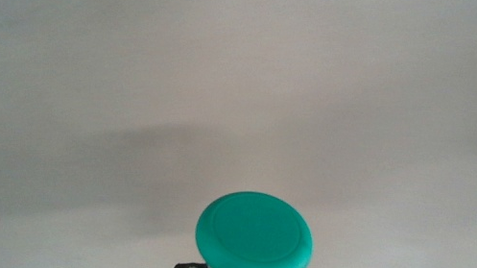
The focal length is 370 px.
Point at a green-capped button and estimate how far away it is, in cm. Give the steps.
Position in the image: (252, 237)
Edges: (195, 236), (311, 242)
Span in pixels = √((311 − 195)² + (242 − 236)²) = 116 px
True span ≈ 4.0 cm
Distance from the camera = focal length × true span ÷ span in pixels = 370 × 4.0 ÷ 116 = 12.8 cm
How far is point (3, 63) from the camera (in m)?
0.177
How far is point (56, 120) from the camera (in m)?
0.197
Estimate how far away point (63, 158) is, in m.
0.209
